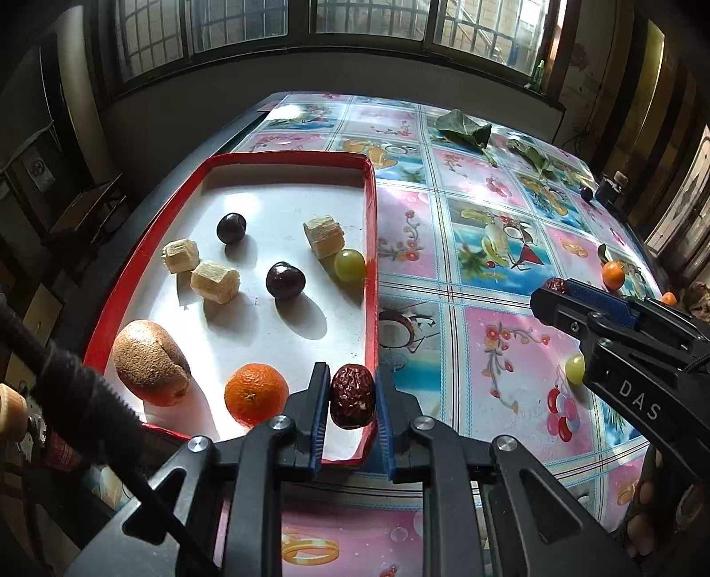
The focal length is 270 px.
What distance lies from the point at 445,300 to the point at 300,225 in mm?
145

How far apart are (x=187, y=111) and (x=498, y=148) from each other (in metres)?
1.52

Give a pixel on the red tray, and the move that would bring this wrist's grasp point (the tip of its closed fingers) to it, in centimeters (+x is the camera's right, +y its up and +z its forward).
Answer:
(370, 248), offset (1.4, 7.4, 7.3)

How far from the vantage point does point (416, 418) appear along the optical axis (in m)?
0.08

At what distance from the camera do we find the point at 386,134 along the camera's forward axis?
0.40 metres

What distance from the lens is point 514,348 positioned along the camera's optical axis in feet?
0.61

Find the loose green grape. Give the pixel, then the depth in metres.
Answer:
(574,368), 0.163 metres

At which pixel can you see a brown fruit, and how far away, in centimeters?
(148, 362), 12.2 centimeters

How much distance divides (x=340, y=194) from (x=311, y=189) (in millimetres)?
34

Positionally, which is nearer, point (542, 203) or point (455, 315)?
point (455, 315)

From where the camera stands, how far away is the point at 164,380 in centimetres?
12.4

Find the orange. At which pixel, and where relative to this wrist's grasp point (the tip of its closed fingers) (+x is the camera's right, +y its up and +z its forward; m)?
(256, 393), offset (-0.047, -0.012, -0.005)

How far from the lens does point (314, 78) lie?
0.95m

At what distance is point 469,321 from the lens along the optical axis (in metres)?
0.20

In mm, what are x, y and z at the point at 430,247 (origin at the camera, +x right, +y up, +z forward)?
(72, 49, 242)

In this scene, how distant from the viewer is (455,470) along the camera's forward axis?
0.191 feet

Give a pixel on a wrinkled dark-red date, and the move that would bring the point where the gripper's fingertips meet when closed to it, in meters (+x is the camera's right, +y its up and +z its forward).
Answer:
(352, 396), offset (0.000, -0.005, -0.022)

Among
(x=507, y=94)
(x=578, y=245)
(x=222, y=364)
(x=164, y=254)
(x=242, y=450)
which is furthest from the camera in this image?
(x=507, y=94)

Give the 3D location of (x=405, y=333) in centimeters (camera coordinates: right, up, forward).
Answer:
(3.8, -2.4, 19.0)

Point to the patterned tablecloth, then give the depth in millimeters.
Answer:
(501, 355), 183 millimeters

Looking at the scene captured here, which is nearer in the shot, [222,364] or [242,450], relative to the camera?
[242,450]

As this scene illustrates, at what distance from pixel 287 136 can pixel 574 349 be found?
47.8cm

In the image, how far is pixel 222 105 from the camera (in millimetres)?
1030
